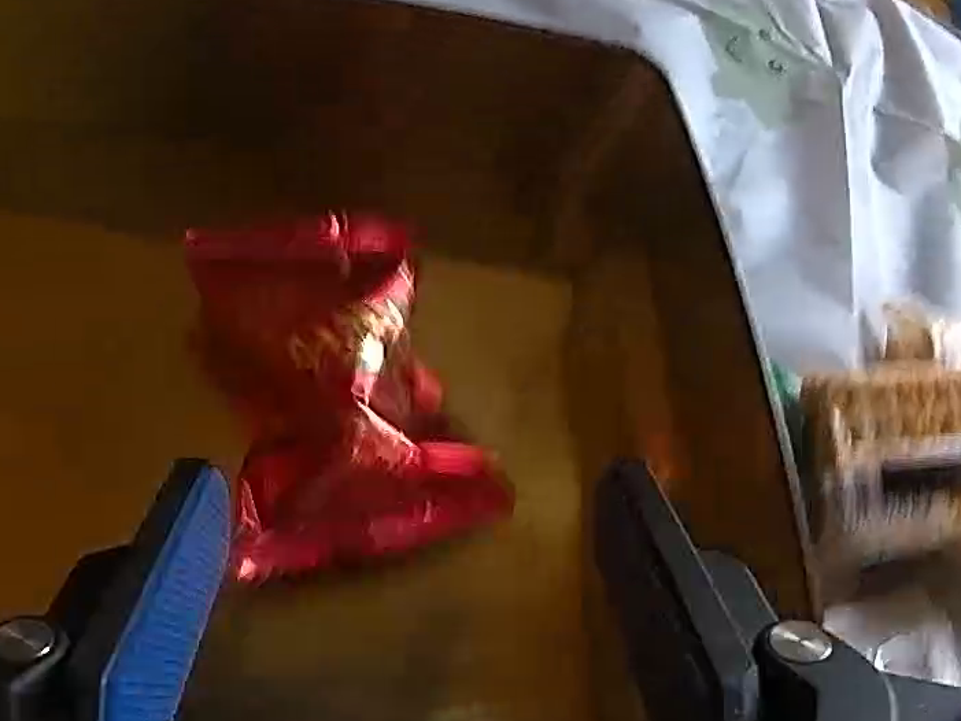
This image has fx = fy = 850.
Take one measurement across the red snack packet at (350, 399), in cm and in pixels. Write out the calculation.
Physical size ≈ 6.8 cm
Opposite edges: (321, 215), (377, 563)
Apparent size = √((377 − 321)² + (563 − 215)²) = 352 px
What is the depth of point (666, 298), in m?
0.186
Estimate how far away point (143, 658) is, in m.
0.077
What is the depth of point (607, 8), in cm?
26.8
